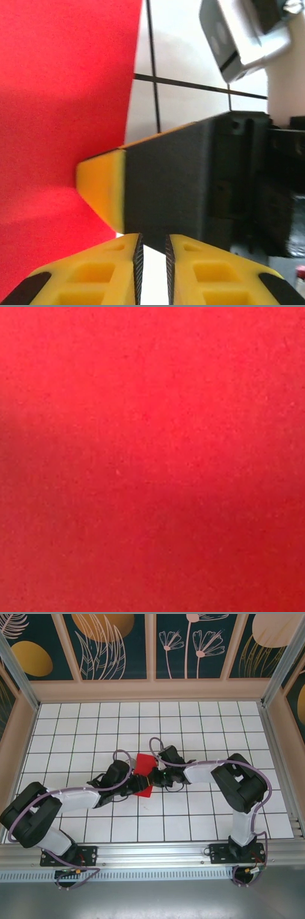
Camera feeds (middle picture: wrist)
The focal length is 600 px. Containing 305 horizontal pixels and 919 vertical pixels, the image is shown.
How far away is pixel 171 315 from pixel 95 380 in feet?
0.06

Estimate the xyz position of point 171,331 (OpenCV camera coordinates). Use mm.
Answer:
(3, -17, 83)

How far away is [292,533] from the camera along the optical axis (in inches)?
2.92

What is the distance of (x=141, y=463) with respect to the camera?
0.09m

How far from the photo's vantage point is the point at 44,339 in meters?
0.10

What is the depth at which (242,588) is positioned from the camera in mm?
81

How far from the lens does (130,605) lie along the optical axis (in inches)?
3.86

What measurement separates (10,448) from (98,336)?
0.04 meters

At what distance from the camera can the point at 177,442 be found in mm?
85

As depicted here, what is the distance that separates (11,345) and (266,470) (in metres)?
0.06

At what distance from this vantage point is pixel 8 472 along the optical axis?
0.12 meters

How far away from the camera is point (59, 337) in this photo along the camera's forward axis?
0.327 ft

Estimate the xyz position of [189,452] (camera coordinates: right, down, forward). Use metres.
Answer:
(0.005, -0.001, 0.084)

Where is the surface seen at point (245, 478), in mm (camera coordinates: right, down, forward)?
(12, 3, 78)

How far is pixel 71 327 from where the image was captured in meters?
0.10
